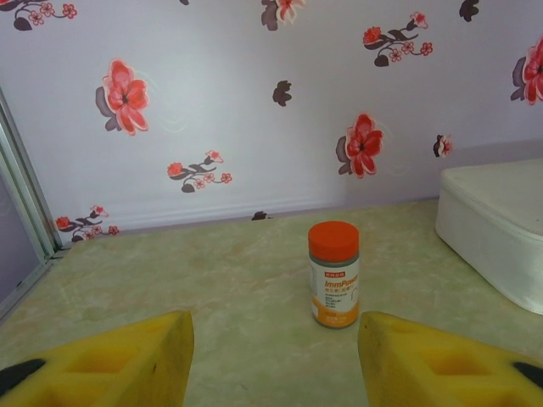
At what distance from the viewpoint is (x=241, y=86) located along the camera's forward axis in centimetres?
56.1

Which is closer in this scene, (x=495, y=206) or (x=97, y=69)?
(x=495, y=206)

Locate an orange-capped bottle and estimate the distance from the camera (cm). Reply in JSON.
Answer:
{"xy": [333, 275], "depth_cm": 33.1}

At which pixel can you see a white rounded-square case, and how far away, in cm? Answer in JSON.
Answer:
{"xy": [501, 229], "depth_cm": 37.1}

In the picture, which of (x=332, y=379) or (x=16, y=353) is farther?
(x=16, y=353)

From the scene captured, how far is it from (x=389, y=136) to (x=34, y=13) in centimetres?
60.9

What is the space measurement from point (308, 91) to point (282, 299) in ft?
1.158

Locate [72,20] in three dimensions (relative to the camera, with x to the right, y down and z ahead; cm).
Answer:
(-30.6, -28.1, 50.7)

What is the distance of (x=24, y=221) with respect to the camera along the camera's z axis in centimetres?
59.1

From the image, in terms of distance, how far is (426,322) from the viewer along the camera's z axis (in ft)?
1.179

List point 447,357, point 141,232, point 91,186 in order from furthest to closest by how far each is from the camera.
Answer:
point 141,232 → point 91,186 → point 447,357

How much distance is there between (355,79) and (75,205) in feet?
1.837

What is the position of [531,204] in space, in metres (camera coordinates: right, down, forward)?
(0.306, 0.002, 0.388)

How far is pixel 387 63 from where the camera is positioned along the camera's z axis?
562 mm

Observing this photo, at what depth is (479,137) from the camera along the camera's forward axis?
623mm

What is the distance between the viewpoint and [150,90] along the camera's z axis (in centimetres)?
55.4

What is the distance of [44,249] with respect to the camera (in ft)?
2.050

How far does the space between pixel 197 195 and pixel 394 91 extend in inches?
15.87

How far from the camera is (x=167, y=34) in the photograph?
0.523 metres
